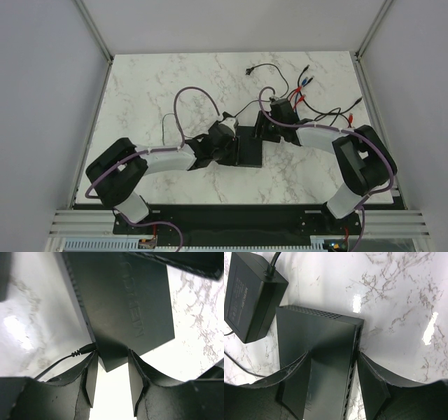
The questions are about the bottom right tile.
<question>Give me the fingertip distance to the smaller black box seen at 252,301. Tell me briefly.</question>
<answer>Distance is 11.4 centimeters.</answer>
<question>Find the distance between the switch seen at 325,332 and the camera. Tell me briefly.</question>
<answer>Estimated at 13.7 centimeters.</answer>
<question>How far laterally do the gripper fingers have to travel to be aligned with the switch seen at 325,332? Tell me briefly.</question>
<answer>Something like 0.8 centimeters to the left.</answer>
